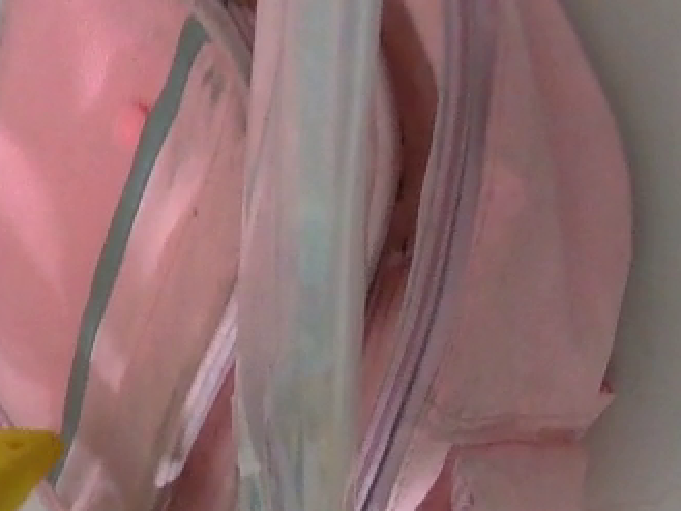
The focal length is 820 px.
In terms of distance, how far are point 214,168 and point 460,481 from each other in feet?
0.339

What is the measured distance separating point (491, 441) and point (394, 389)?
0.030 m

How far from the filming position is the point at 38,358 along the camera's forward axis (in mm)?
293

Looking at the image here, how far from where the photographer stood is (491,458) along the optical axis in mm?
207

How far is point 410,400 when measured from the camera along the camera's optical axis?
0.198m

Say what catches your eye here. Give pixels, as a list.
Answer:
- clear flat packet (309, 261)

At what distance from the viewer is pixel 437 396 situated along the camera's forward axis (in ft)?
0.654

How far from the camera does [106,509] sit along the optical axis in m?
0.281

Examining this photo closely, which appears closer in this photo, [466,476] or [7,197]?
[466,476]

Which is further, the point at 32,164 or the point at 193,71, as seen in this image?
the point at 32,164

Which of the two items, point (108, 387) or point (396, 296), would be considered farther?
point (108, 387)

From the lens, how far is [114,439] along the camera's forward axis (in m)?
0.261

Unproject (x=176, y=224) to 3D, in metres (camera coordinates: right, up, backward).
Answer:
(-0.045, 0.008, -0.225)

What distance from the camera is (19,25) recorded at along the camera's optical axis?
0.268 metres

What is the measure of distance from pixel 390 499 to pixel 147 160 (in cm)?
11.3

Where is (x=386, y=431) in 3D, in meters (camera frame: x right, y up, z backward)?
(0.011, -0.044, -0.202)

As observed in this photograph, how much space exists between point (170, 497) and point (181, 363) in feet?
0.197

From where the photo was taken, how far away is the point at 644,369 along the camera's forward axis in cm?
22.9
